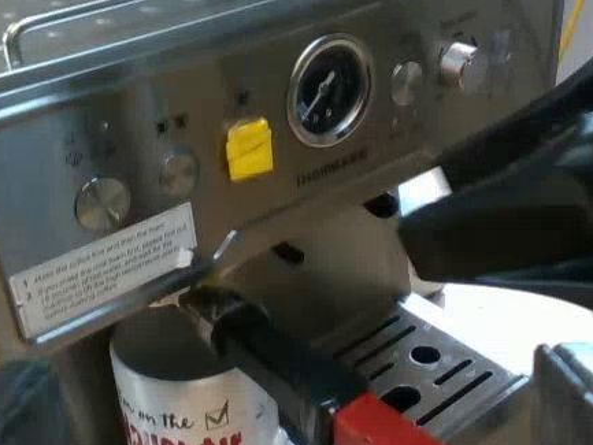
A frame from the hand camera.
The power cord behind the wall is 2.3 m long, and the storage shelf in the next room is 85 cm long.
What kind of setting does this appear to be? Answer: A coffee-making station
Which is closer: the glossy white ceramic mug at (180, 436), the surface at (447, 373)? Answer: The glossy white ceramic mug at (180, 436) sits closer.
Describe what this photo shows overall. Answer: A close-up of a metal espresso machine, with knobs and a round pressure gauge along its front panel. A white mug with printed lettering sits at the lower left, and a dark handle with a red end sticks out toward the camera. Dark, blurry gripper parts show at the edges.
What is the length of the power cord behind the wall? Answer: 2.3 m
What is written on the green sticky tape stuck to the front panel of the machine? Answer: The tape on the front panel is yellow, not green, and no readable writing shows on it.
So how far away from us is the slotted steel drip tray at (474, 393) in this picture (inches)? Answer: Approximately 19.7 inches.
